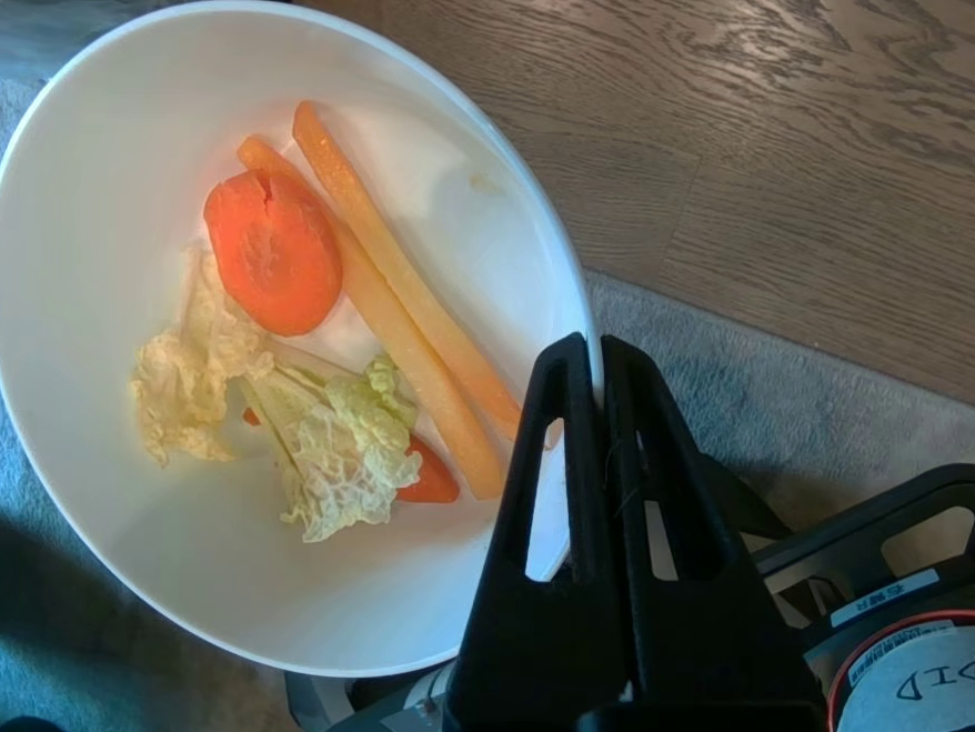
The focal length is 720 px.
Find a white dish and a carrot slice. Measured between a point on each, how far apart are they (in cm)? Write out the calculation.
White dish: pixel (343, 607), depth ≈ 15.1 cm
Carrot slice: pixel (270, 232), depth ≈ 14.9 cm
Difference in the image plane ≈ 8.0 cm
Depth difference = 15.1 − 14.9 = 0.2 cm
Total distance = √(difference in the image plane² + depth difference²) = √(8.0² + 0.2²) = 8.0 cm
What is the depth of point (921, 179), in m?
0.676
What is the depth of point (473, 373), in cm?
15.0
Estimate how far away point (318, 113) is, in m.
0.141
